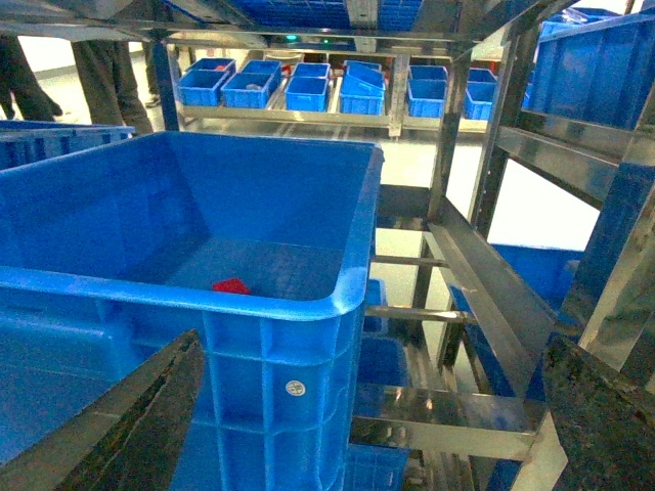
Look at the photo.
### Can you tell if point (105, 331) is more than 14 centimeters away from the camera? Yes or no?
yes

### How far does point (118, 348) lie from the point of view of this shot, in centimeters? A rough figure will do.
Around 19 centimeters.

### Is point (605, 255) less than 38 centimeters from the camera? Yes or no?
yes

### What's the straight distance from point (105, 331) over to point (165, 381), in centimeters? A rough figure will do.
Best guess: 13 centimeters.

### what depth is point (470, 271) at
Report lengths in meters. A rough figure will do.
Roughly 0.71 meters.

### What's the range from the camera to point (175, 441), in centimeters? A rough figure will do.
Roughly 9 centimeters from the viewpoint.

